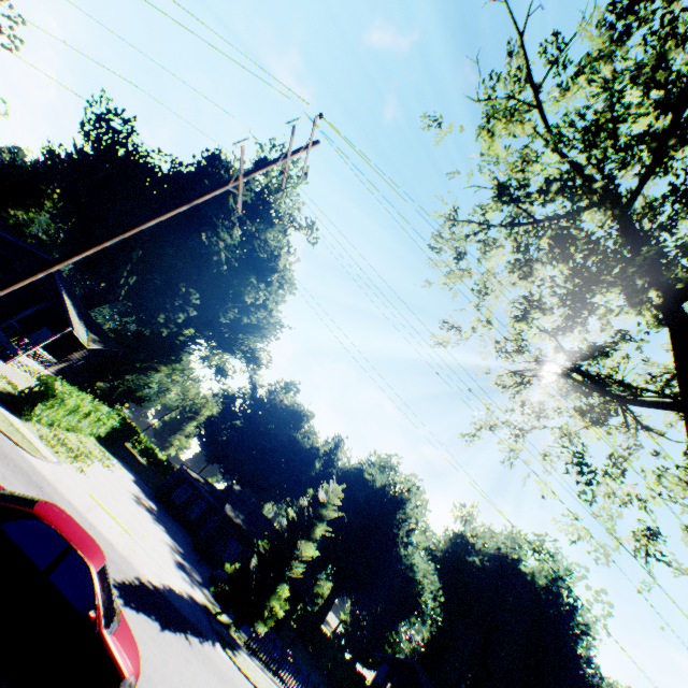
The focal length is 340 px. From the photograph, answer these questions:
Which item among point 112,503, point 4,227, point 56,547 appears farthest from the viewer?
point 4,227

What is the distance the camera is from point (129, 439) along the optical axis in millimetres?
47906

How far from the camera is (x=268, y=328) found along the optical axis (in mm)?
50125

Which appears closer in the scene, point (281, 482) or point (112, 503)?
point (112, 503)

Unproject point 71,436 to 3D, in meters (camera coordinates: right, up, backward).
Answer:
(-18.16, -6.20, -22.92)

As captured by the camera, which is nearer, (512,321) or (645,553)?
(645,553)

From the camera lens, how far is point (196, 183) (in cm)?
3123

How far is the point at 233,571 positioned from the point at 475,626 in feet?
206

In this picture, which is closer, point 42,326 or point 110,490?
point 110,490

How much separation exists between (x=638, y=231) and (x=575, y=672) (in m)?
69.1

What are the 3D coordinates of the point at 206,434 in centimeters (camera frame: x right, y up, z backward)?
(-2195, -1455, -5509)

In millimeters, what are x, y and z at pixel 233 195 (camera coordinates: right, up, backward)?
(-10105, 13654, -31547)

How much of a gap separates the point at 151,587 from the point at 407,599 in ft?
100

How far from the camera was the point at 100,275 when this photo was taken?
108 feet

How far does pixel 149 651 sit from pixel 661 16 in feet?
67.8

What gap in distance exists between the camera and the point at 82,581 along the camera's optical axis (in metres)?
6.04

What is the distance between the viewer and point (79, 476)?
56.2 feet

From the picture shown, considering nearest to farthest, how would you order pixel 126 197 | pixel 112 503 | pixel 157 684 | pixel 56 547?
pixel 56 547
pixel 157 684
pixel 112 503
pixel 126 197

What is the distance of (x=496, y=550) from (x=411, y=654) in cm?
3023

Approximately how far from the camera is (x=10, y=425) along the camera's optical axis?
14.3 meters

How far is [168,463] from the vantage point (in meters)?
54.0

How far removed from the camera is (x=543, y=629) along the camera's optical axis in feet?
163

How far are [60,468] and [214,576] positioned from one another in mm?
12233
